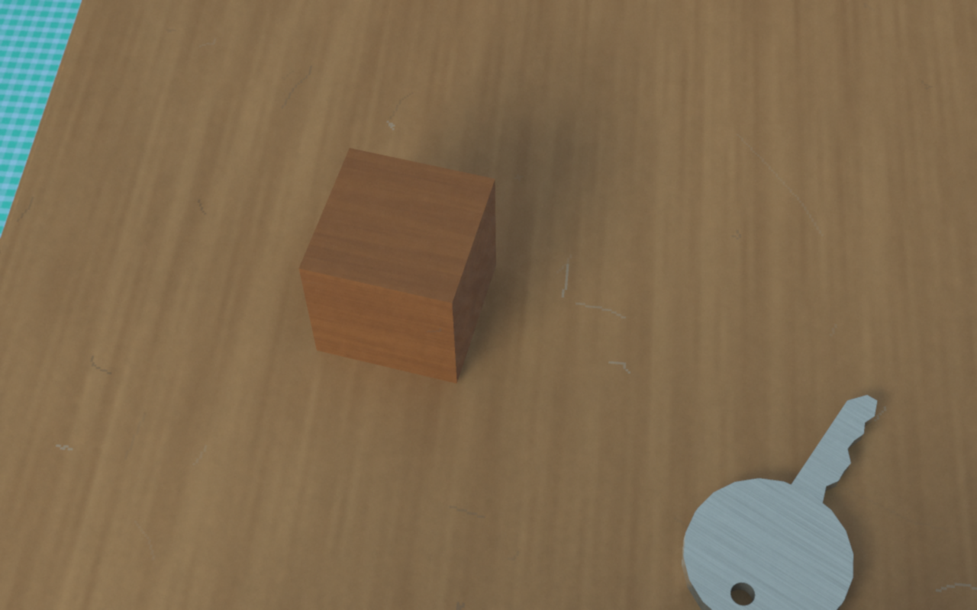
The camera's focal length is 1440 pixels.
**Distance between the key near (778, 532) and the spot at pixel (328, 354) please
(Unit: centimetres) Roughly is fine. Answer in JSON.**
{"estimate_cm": 9}

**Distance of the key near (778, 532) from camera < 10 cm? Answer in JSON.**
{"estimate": false}

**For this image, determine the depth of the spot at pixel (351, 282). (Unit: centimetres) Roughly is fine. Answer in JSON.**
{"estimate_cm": 24}

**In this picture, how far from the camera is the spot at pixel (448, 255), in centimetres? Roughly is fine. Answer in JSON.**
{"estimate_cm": 24}

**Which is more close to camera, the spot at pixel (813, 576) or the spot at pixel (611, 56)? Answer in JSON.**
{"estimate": "spot at pixel (813, 576)"}

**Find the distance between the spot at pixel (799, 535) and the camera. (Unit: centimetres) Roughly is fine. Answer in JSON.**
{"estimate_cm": 24}

